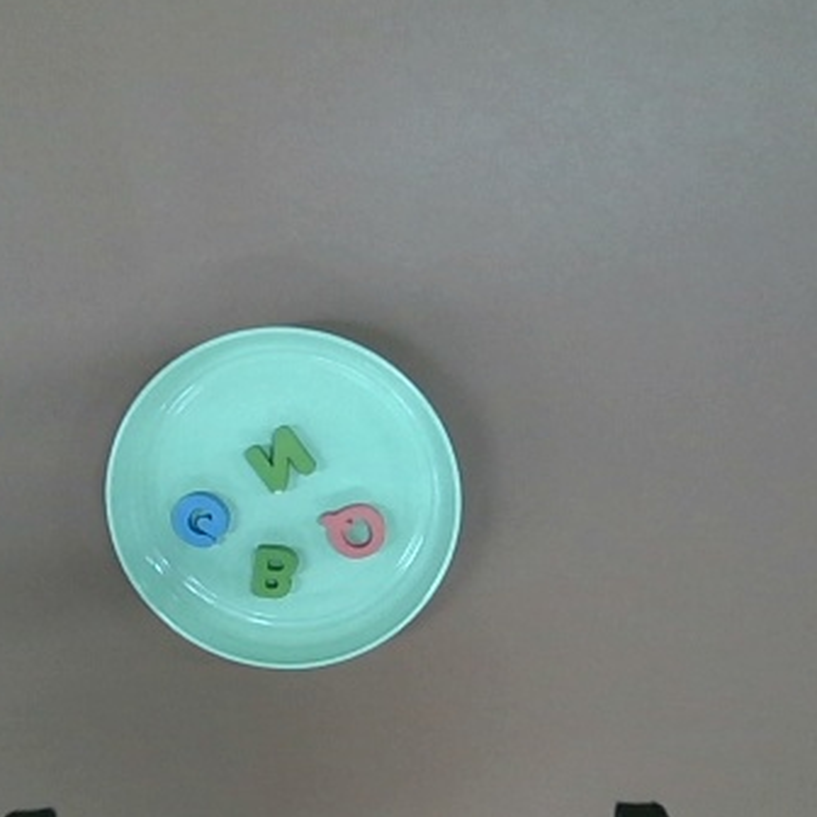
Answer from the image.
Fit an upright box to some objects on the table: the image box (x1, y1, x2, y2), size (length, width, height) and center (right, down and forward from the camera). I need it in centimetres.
1. mint green plate: [107, 328, 462, 669]; [19.4, 19.2, 2.0]; [-7.0, 5.4, 53.7] cm

